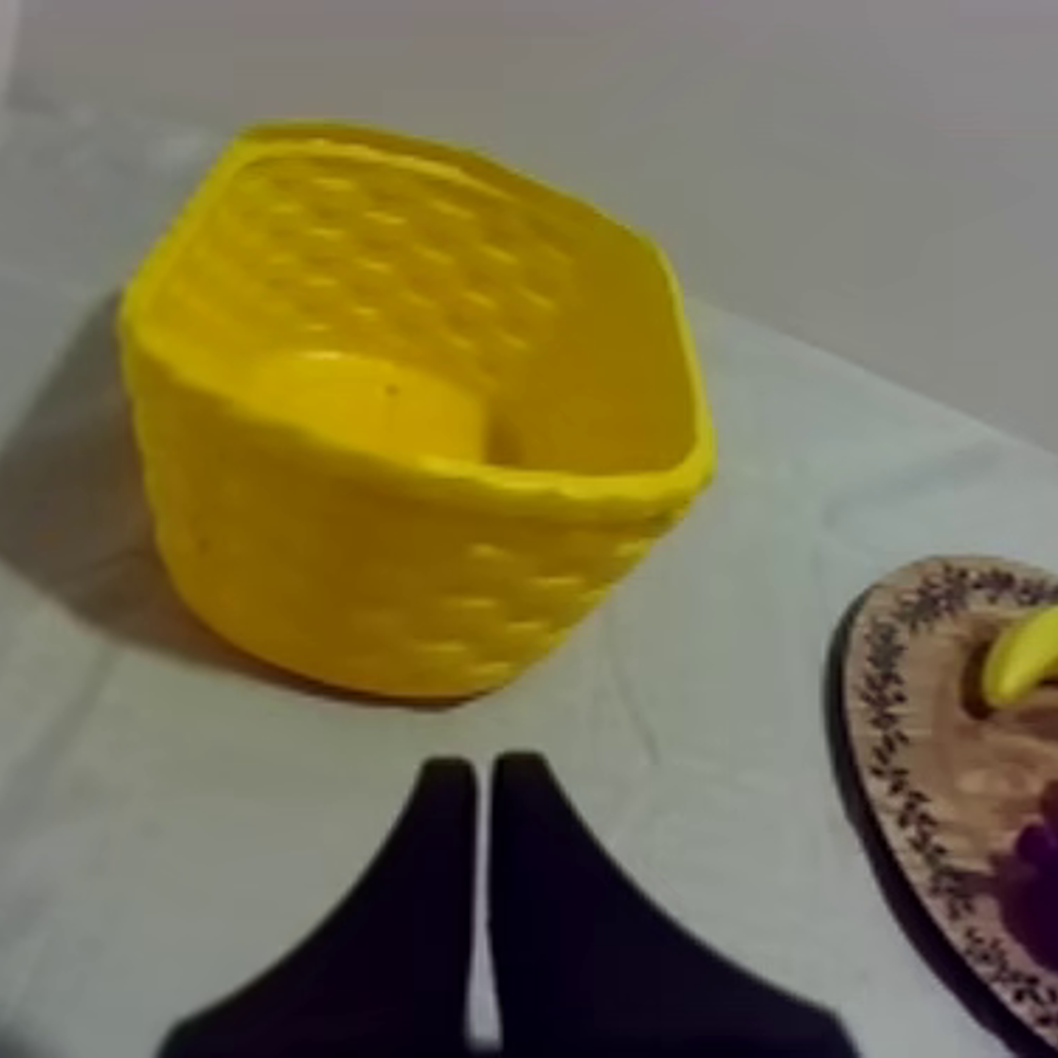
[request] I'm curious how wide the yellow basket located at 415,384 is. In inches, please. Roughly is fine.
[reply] 7 inches.
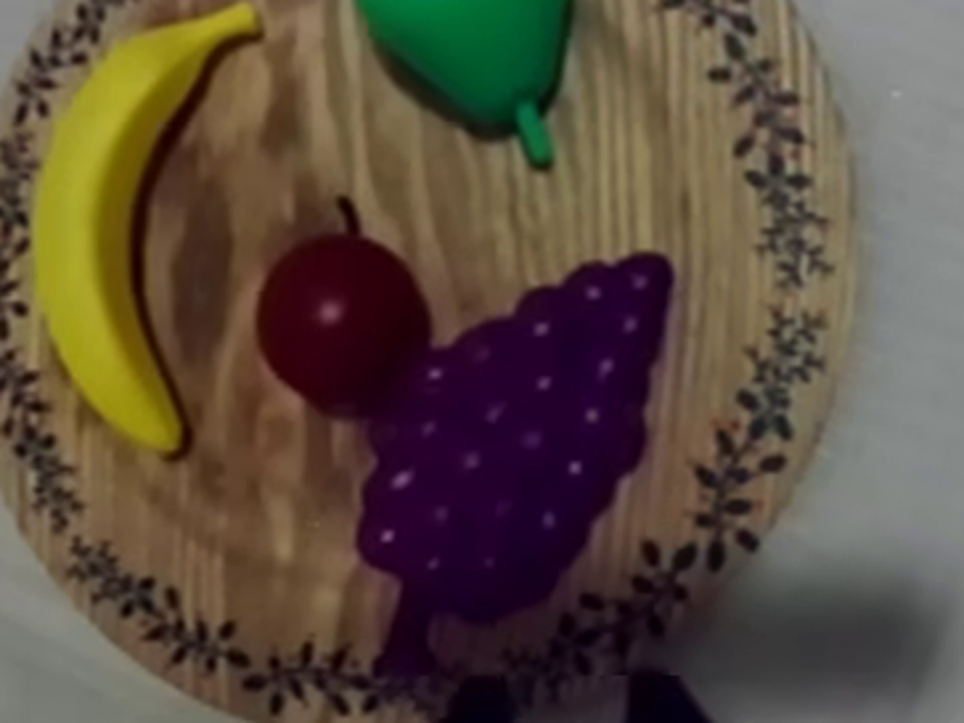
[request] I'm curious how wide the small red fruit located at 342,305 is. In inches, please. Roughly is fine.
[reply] 2 inches.
